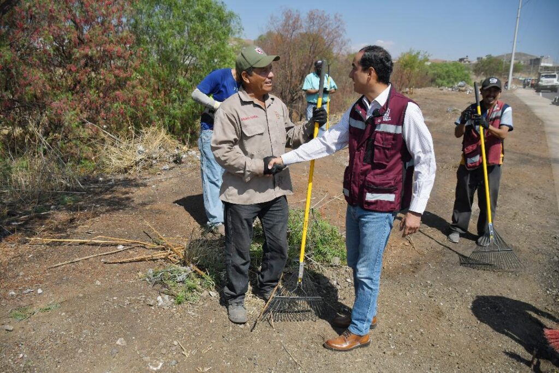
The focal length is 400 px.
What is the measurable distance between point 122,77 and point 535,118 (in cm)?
1524

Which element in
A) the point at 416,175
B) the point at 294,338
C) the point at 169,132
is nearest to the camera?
the point at 416,175

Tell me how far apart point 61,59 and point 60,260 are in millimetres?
4982

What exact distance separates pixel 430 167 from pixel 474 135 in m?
2.81

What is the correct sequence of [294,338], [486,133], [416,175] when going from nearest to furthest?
[416,175]
[294,338]
[486,133]

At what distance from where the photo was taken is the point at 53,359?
9.03ft

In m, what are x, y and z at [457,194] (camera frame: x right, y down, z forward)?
(2.38, 0.10, 5.28)

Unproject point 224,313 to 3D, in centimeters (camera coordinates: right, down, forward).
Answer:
(-47, 108, 337)

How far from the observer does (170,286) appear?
3539 mm

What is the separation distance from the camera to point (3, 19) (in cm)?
579

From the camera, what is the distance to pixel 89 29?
7508 mm

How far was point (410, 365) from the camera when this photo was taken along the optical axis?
2951mm

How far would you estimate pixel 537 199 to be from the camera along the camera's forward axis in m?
6.70

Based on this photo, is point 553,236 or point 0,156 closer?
point 553,236

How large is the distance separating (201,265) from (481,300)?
8.95ft

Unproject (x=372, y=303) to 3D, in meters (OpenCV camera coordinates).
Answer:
(0.68, 0.86, 2.90)

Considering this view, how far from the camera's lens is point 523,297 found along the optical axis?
153 inches

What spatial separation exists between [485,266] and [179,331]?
333 centimetres

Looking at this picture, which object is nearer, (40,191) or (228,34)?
(40,191)

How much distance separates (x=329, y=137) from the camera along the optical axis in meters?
2.99

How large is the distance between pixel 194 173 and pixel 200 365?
4.45 m

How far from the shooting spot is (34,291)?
3.41 metres

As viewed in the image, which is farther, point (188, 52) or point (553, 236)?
point (188, 52)
